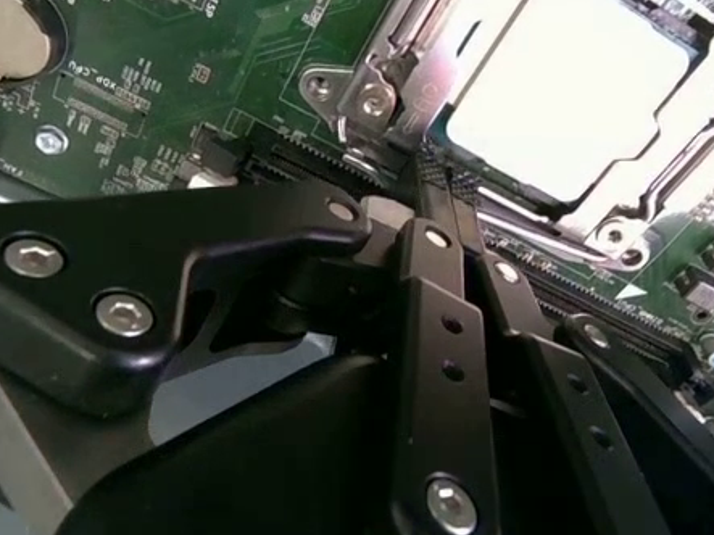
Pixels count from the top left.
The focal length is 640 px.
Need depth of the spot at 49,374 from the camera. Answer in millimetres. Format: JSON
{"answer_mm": 69}

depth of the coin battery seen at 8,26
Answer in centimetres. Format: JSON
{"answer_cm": 13.9}

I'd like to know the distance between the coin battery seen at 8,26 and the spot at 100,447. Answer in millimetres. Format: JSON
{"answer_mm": 112}

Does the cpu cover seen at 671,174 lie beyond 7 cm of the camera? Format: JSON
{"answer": true}

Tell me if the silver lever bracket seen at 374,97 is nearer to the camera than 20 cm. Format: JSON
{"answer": true}

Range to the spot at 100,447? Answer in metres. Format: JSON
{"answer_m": 0.068}

